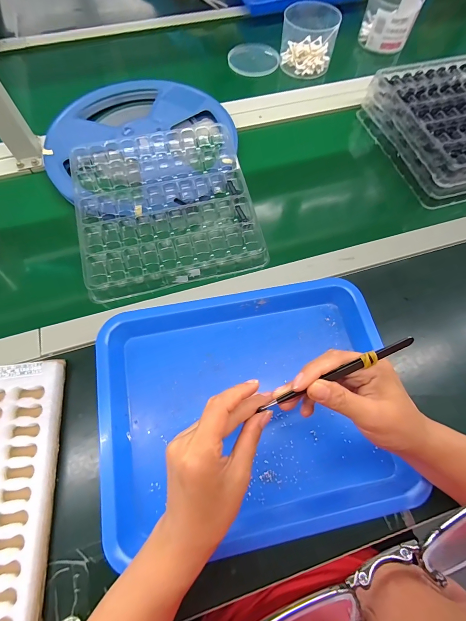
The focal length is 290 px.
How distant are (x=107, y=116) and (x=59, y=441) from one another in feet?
1.762

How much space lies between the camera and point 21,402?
32.8 cm

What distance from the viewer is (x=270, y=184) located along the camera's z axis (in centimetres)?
107.2

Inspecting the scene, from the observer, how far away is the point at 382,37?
635 mm

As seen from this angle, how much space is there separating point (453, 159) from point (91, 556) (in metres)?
0.681

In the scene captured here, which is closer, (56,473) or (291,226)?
(56,473)

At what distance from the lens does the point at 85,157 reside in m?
0.460

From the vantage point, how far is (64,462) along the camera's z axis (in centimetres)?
32.5

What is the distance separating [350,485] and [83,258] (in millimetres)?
429

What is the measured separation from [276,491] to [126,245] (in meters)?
0.368

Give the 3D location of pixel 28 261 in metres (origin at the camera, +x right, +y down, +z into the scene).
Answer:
(-0.375, -0.088, 0.548)

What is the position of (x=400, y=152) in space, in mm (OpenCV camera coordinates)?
(285, -267, 505)

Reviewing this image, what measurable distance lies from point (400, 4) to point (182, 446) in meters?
0.960

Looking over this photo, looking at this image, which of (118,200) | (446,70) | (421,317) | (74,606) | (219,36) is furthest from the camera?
(219,36)

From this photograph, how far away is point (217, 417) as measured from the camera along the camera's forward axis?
0.698 feet

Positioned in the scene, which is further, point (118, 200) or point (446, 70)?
point (446, 70)

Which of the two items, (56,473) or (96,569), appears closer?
(96,569)

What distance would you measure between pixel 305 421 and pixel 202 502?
175 millimetres

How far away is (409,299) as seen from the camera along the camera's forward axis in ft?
1.347

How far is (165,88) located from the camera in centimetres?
56.5

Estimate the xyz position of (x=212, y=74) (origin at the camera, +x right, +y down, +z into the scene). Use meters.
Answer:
(-0.081, -0.946, 1.212)

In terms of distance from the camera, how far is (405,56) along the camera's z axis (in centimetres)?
127.0

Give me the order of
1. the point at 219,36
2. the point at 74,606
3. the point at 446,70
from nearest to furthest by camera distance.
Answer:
the point at 74,606, the point at 446,70, the point at 219,36
